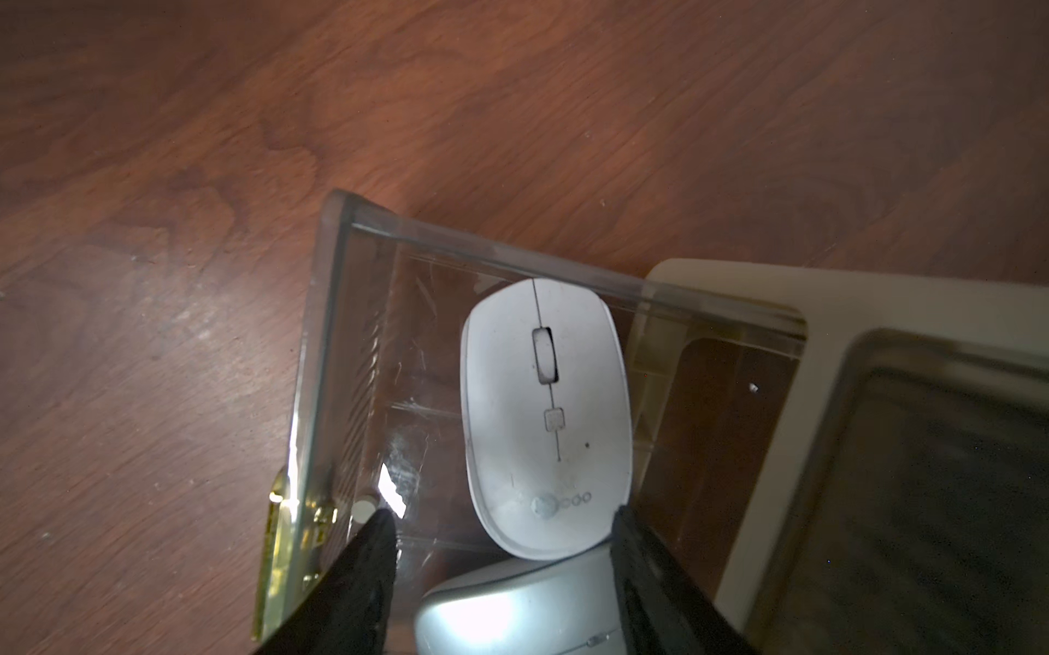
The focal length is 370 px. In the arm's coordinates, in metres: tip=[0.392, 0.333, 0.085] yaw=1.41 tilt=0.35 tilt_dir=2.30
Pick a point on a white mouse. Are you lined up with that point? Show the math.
White mouse: pixel (548, 430)
Spot straight below the gripper: (503, 498)
Error right in the image ≈ 0.013 m
Error up in the image ≈ 0.019 m
Image right, in the arm's axes = (cos(yaw), sin(yaw)) = (cos(1.41), sin(1.41)) = (0.160, 0.987)
Image up, in the arm's axes = (-sin(yaw), cos(yaw)) = (-0.987, 0.160)
Move = error right × image right + error up × image up = 0.013 × (0.160, 0.987) + 0.019 × (-0.987, 0.160) = (-0.017, 0.016) m
New position = tip + move = (0.392, 0.333) + (-0.017, 0.016) = (0.375, 0.349) m
Distance to move = √((-0.017)² + 0.016²) = 0.023 m
Lined up (within 0.02 m)? 0.023 ≥ 0.02, so no
